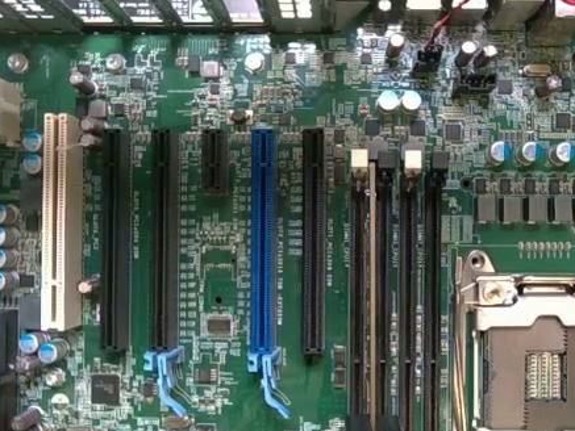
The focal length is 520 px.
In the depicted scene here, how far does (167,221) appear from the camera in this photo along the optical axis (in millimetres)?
221

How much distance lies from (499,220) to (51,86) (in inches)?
7.74

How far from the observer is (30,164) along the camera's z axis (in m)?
0.222

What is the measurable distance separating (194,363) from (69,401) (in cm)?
5.5

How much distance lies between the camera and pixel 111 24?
0.223 metres

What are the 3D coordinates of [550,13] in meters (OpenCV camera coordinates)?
(0.098, -0.075, 0.186)

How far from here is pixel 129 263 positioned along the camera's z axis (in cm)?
22.2

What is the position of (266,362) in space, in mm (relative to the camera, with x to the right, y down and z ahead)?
(-8, 57, 202)

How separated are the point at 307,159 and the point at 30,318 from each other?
133 millimetres

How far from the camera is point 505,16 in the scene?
200 millimetres

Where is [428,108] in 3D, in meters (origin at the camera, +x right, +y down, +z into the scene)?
(0.059, -0.045, 0.215)

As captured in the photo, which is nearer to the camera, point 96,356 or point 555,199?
point 555,199

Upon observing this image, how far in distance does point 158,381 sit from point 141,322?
0.091 feet

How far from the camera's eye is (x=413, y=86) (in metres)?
0.216

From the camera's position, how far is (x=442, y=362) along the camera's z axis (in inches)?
8.12

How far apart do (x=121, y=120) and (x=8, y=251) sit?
72 millimetres

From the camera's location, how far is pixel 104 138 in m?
0.217

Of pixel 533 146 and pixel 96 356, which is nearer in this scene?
pixel 533 146

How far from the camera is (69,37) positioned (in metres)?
0.231

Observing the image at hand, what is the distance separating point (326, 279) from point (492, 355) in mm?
75
